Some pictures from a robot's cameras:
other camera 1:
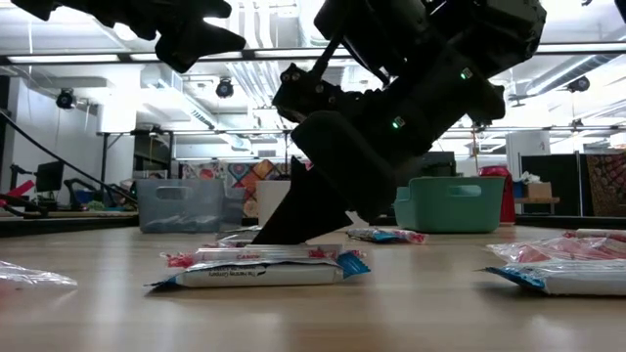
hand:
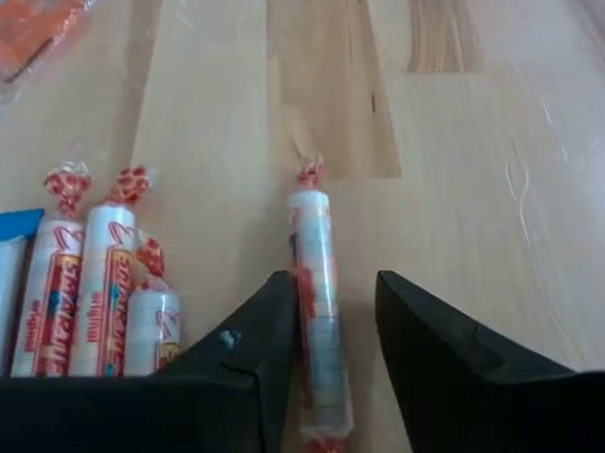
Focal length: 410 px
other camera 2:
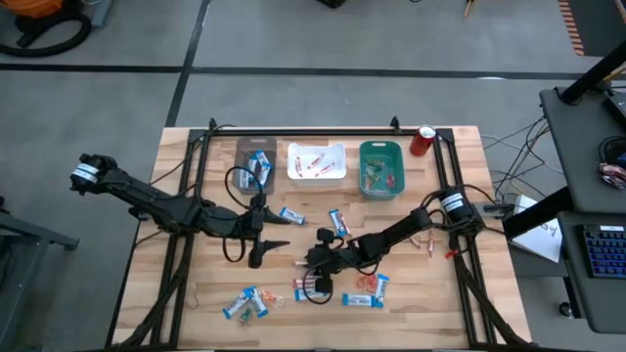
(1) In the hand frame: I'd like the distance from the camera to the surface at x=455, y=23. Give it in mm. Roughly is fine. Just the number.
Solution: 170
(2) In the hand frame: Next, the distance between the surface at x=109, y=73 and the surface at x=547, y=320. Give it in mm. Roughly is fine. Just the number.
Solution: 163
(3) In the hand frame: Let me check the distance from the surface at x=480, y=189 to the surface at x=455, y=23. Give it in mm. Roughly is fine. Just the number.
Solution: 84
